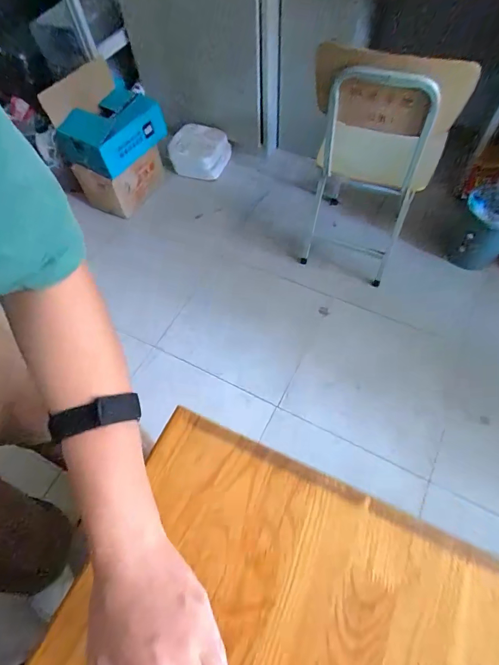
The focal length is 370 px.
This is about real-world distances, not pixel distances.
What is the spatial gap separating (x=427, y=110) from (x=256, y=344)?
3.279 ft

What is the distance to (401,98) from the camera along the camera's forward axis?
0.92 meters

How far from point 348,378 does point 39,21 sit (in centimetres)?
218.6

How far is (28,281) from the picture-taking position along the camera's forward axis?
10.74 inches

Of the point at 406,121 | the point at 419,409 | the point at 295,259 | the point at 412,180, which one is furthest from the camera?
the point at 295,259

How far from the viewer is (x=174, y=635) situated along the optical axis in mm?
268

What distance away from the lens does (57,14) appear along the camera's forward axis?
1.64 m

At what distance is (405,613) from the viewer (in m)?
0.36

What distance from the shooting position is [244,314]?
1.69m

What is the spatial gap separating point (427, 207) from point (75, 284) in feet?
5.00

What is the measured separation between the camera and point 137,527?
29.4cm

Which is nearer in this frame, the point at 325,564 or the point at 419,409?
the point at 325,564

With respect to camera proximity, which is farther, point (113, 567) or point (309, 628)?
point (309, 628)

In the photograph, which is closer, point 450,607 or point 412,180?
point 450,607

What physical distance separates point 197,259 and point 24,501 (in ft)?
4.01

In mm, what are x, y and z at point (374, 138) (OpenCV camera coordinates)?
(378, -588, 1114)

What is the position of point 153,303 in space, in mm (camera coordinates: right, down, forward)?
(-460, -139, 1750)

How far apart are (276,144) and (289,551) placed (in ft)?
6.76

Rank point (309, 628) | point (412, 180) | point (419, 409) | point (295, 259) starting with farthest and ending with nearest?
point (295, 259)
point (419, 409)
point (412, 180)
point (309, 628)

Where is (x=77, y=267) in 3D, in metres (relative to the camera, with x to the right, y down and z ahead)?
(-0.138, -0.052, 0.294)

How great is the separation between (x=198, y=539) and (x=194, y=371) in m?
1.01

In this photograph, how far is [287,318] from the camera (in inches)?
62.15

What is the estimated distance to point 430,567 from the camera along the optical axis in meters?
0.37
